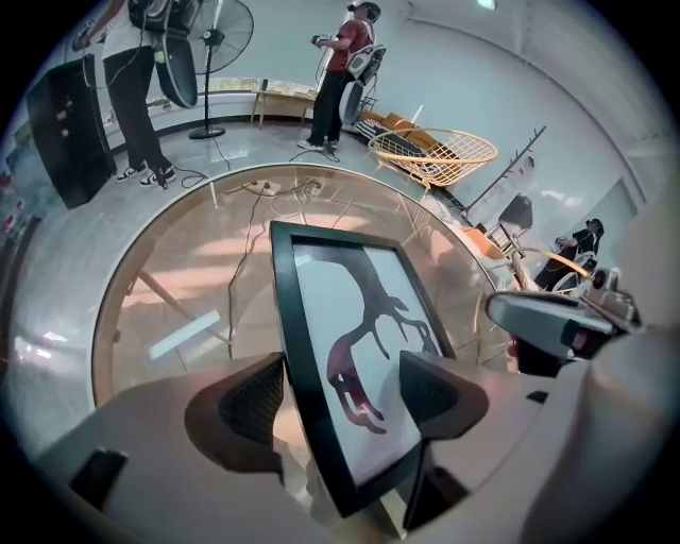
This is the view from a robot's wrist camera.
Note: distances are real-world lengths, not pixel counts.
the point at x=208, y=333 → the point at x=236, y=343 length	9.8 in
Euclidean the point at x=466, y=175–the point at x=447, y=260	109.1 in
the point at x=445, y=191 → the point at x=228, y=300 length	124.0 in
further back: the point at x=236, y=343 or the point at x=466, y=175	the point at x=466, y=175
depth at the point at x=445, y=191	89.8 in
the point at x=447, y=260 range from camera	13.5 in
depth to the point at x=228, y=300	19.9 in
the point at x=233, y=138 observed depth	45.6 in
